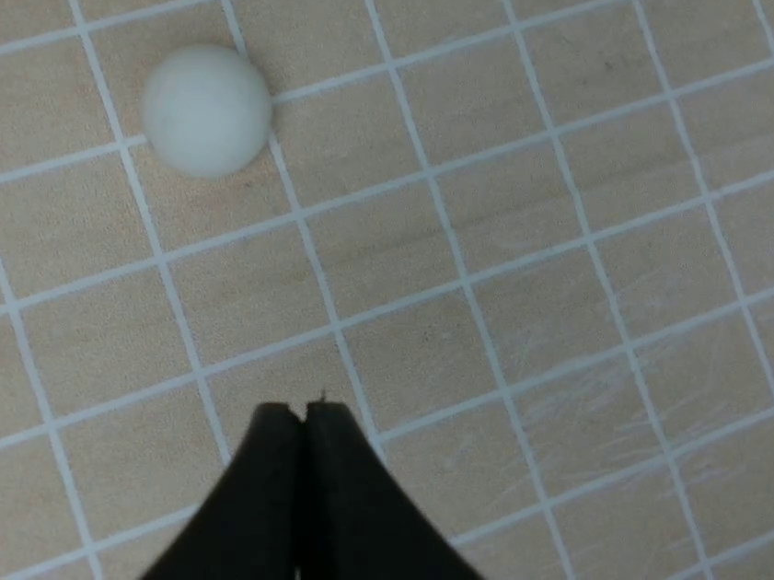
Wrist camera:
(1) how wide the white ball is? (Unit: centimetres)
Solution: 4 centimeters
(2) Could you estimate how far the white ball is from the camera? (Unit: centimetres)
Solution: 24 centimeters
